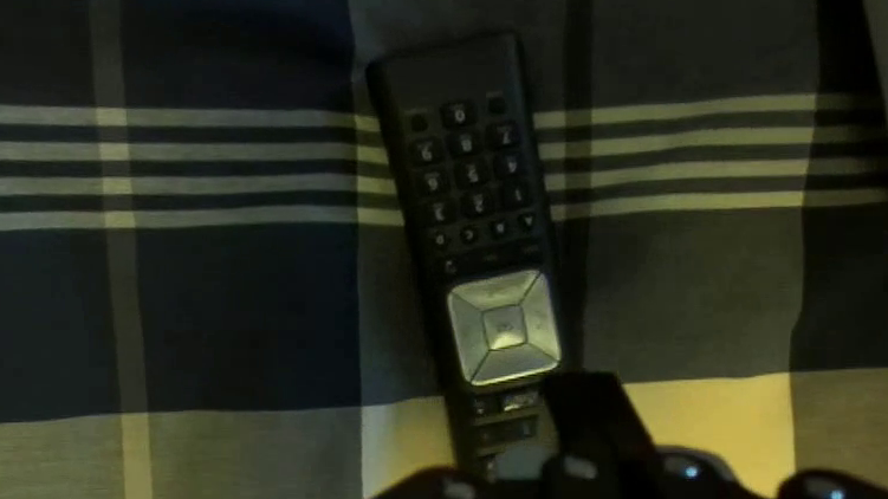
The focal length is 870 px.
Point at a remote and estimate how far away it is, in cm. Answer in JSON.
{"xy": [475, 251], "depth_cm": 28.3}
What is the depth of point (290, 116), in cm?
28.6
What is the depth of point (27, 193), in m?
0.27
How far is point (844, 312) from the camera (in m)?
0.30
